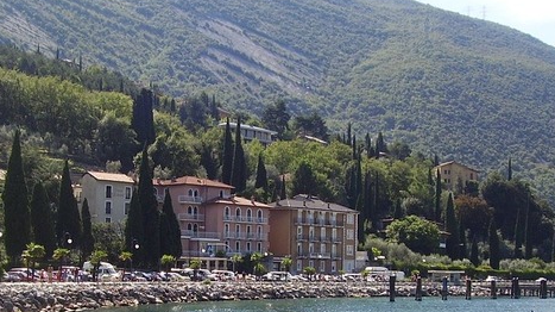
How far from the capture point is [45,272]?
74932mm

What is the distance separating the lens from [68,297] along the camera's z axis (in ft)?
216

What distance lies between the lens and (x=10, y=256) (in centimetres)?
7407

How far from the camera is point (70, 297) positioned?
65.9m

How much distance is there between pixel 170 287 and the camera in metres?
77.3

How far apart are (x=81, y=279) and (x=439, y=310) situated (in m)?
26.4

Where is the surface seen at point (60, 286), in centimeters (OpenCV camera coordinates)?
(-1389, 831, 6782)

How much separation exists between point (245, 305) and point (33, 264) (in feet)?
49.3

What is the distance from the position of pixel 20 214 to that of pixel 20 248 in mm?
2396

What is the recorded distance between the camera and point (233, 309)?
7089 cm

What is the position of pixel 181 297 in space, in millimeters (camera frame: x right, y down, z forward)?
(-6959, 10180, 76847)

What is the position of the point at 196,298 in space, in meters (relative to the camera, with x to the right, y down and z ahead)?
(-5.96, 10.47, 78.41)

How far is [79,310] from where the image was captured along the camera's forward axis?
64685mm

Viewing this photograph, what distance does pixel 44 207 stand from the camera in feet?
252

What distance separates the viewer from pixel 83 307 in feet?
215
